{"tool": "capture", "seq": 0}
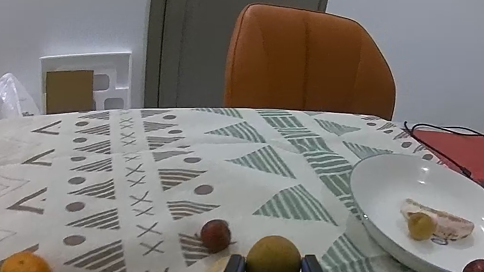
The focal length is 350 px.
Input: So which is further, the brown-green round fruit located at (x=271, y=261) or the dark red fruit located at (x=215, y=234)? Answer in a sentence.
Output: My answer is the dark red fruit.
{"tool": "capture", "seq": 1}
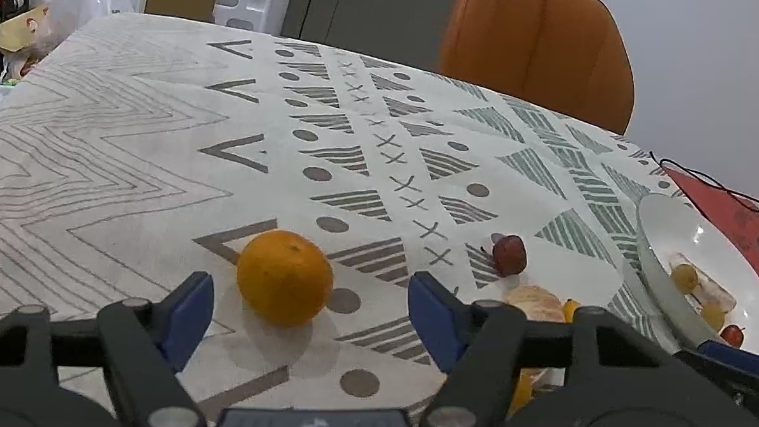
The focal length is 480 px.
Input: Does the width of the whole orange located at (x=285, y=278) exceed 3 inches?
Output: no
